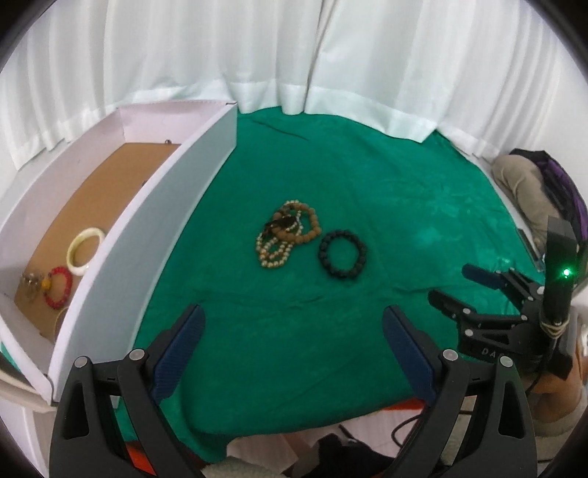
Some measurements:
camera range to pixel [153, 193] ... 190 mm
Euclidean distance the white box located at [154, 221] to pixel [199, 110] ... 273 mm
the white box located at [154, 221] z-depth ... 202 mm
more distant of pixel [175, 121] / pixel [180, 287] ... pixel [175, 121]
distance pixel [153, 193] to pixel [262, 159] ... 250 mm
